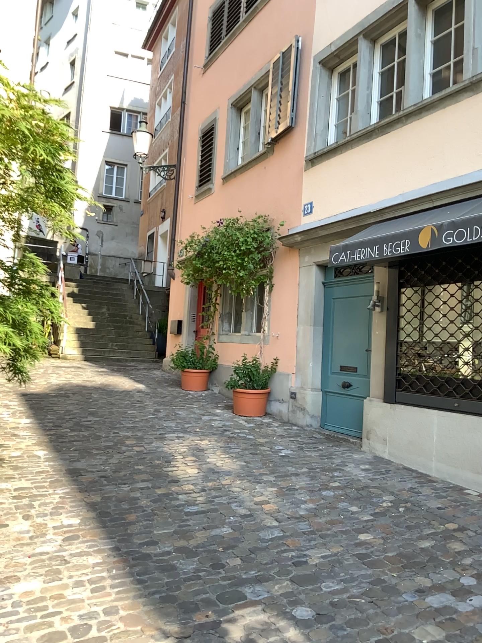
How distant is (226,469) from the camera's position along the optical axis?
452cm

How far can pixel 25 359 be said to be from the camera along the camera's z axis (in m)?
2.57

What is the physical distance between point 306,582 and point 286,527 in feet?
2.21

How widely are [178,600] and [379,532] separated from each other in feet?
4.82

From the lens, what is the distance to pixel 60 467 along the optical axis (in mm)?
4352

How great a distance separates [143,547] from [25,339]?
1.37 m

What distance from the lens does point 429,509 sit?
3.85 metres

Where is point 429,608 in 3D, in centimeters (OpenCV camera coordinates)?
(90, 138, 255)

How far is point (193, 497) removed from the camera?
3854mm

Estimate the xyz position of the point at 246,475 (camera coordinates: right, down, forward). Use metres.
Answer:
(0.03, 1.29, 4.43)

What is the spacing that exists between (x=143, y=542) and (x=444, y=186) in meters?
3.82

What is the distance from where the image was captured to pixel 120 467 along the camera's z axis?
4414mm

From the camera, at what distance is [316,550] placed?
312cm

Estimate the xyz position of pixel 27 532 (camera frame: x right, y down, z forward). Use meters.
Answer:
(-1.27, 1.26, 3.16)

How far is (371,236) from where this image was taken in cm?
487

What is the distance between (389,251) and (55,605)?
11.5ft

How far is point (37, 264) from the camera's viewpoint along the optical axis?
2264 mm
